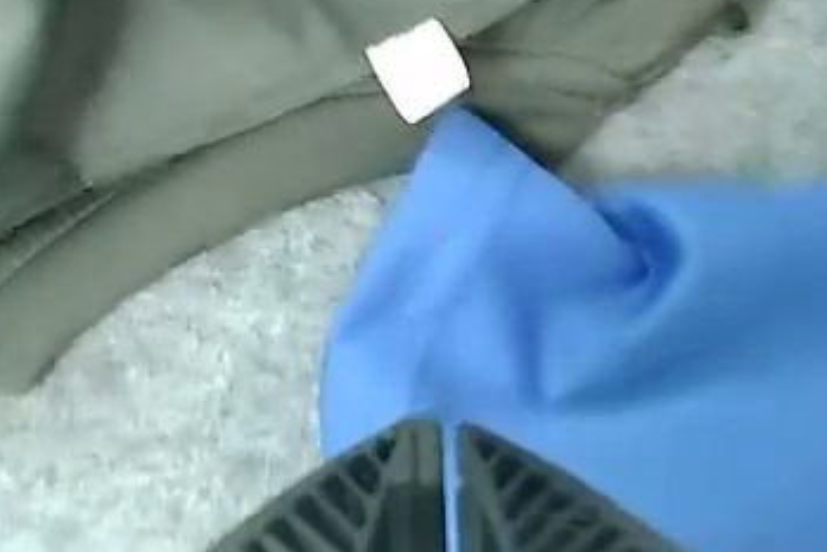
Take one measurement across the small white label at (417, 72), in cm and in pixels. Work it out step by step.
Actual span ≈ 1.3 cm
Opposite edges: (382, 90), (458, 52)
Span in the image = √((458 − 382)² + (90 − 52)²) = 85 px
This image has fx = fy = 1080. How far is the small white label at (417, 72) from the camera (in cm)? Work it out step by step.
Depth = focal length × actual span ÷ span in the image = 1080 × 1.3 ÷ 85 = 16.5 cm
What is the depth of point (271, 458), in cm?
19.3
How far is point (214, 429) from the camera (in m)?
0.19
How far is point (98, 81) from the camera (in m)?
0.18
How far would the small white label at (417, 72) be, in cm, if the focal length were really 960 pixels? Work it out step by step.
Depth = focal length × actual span ÷ span in the image = 960 × 1.3 ÷ 85 = 14.7 cm
